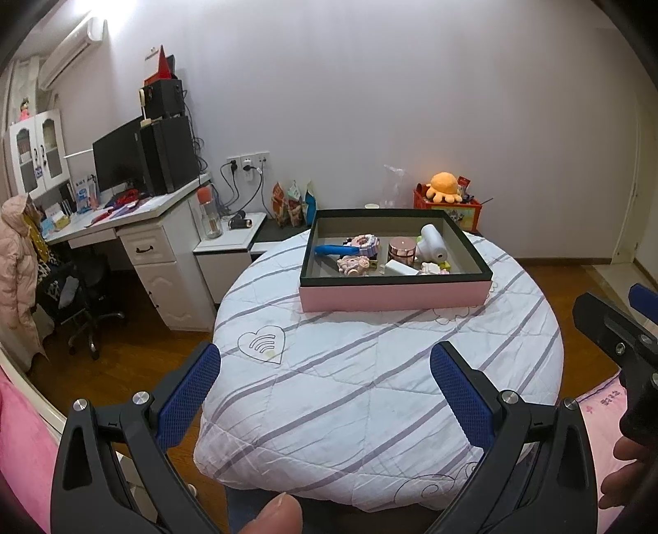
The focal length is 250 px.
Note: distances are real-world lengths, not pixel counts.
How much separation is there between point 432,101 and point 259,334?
134.4 centimetres

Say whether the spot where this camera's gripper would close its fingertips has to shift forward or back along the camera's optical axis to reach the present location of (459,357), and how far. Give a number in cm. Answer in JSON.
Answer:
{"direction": "back", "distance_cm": 4.2}

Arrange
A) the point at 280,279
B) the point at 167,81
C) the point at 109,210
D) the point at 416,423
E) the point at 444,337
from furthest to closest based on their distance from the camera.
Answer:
the point at 109,210, the point at 167,81, the point at 280,279, the point at 444,337, the point at 416,423

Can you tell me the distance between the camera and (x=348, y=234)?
53.5cm

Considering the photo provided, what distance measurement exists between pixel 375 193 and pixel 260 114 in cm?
75.5

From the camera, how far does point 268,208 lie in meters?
1.41

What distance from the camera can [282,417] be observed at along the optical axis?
229 mm

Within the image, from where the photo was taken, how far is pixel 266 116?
1116 millimetres

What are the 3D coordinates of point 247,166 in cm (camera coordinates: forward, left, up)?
(124.8, 41.0, 55.9)

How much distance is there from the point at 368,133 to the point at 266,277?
1.06m

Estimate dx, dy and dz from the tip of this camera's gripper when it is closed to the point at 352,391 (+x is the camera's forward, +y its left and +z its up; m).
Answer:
(0.122, -0.032, -0.097)

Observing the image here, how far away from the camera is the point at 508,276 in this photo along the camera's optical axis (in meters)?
0.38

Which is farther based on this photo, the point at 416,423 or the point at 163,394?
the point at 416,423

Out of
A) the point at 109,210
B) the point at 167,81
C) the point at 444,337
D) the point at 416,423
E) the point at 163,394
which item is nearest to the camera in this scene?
the point at 163,394

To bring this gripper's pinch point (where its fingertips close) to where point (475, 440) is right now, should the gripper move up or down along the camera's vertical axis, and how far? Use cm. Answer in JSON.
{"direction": "down", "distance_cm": 2.2}

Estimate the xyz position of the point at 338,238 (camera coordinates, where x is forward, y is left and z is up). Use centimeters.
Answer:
(52.7, -3.1, 6.7)

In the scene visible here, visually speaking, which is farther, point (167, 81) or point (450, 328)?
point (167, 81)

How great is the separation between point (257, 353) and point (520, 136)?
1.73 metres

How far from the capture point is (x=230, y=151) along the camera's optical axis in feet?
4.02

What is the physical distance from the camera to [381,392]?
0.25m

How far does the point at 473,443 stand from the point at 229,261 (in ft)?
4.00

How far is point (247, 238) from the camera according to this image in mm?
1176

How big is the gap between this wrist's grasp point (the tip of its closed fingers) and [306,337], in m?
0.20

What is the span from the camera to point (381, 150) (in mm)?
1189

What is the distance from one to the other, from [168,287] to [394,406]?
3.921 feet

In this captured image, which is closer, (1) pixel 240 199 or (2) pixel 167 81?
(2) pixel 167 81

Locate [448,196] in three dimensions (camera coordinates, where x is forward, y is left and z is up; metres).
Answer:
(1.096, -0.612, 0.361)
